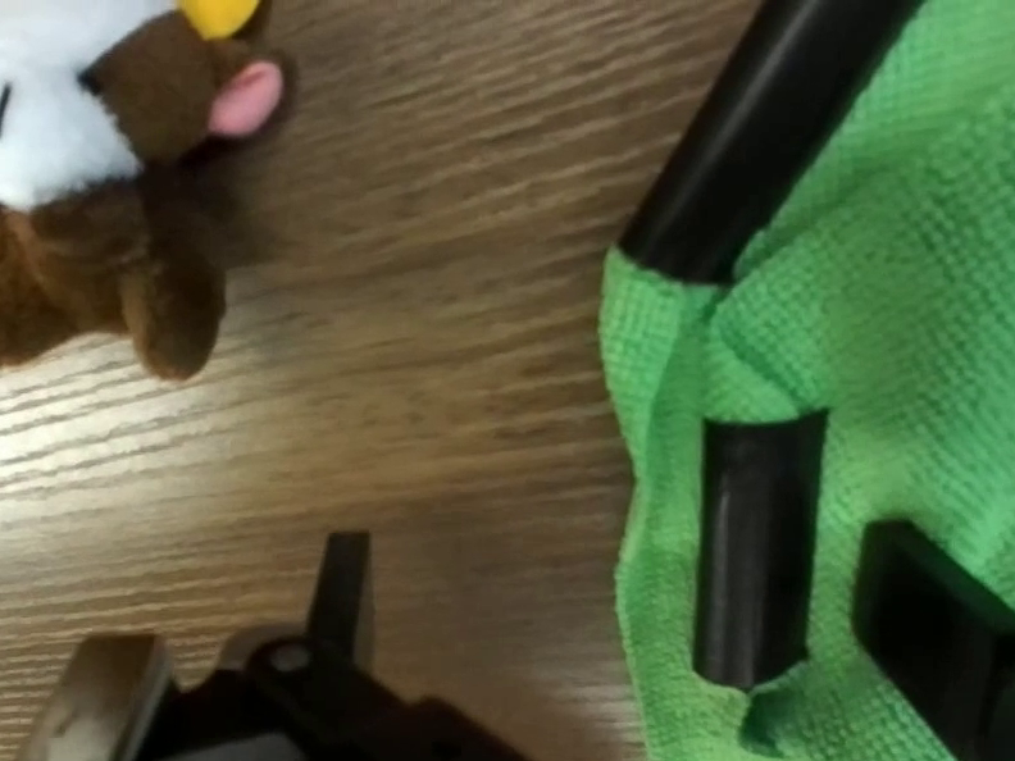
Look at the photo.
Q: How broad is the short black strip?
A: Approx. 19 millimetres
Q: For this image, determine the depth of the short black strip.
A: Approx. 154 millimetres
